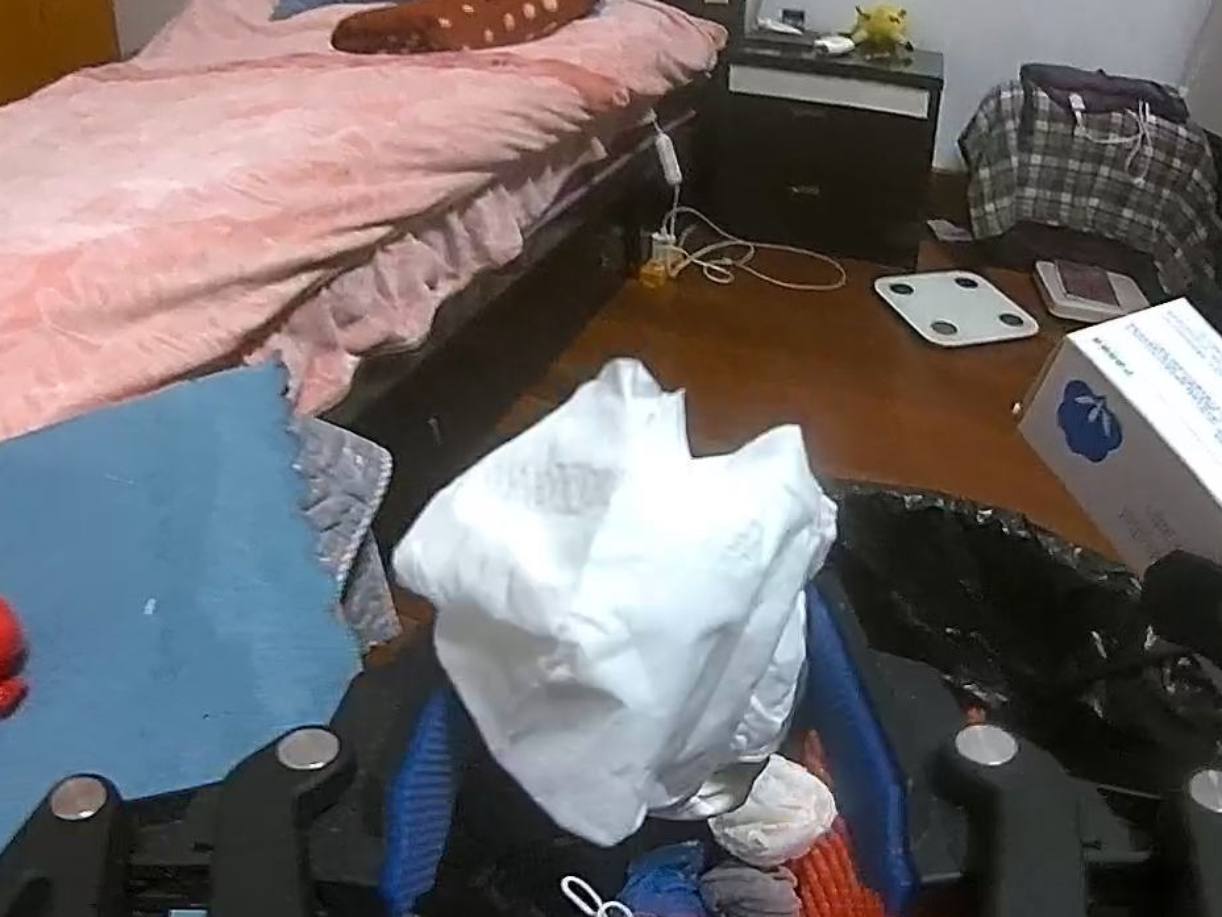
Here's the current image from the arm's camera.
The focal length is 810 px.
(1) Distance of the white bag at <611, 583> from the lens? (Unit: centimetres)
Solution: 8.5 centimetres
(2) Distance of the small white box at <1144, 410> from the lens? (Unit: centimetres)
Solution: 14.2 centimetres
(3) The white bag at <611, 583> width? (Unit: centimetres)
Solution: 5.2 centimetres
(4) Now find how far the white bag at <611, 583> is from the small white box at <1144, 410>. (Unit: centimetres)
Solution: 12.1 centimetres
